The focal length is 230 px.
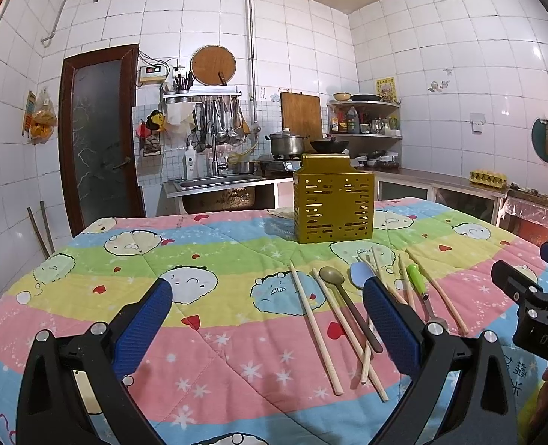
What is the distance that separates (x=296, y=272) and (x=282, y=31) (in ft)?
7.464

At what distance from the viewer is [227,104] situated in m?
1.590

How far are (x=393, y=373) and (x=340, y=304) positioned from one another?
11.3 cm

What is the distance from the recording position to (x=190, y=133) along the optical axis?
1503 millimetres

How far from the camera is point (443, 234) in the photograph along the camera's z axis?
398 mm

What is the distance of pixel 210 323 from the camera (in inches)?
9.04

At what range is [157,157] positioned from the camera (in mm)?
1485

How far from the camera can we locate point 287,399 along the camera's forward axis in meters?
0.140

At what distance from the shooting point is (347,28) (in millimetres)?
1952

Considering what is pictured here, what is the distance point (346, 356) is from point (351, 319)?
0.053 m

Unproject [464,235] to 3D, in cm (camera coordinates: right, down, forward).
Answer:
(40.5, 3.2, 36.9)

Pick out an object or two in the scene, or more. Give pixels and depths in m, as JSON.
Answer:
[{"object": "gold perforated utensil holder", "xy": [333, 214], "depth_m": 0.424}, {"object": "dark spoon", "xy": [333, 278], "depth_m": 0.297}, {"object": "pot", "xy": [289, 144], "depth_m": 1.534}, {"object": "colourful cartoon quilt", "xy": [206, 247], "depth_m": 0.423}, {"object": "sink", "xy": [214, 187], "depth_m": 1.166}, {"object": "brown door", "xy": [97, 138], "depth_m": 1.234}]

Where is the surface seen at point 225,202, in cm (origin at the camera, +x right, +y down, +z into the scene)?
(-27.5, -11.5, 130.6)

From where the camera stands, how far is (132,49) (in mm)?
1125

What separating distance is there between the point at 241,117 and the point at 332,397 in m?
1.811

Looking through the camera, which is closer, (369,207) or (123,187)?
(369,207)

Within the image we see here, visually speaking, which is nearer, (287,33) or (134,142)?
(134,142)
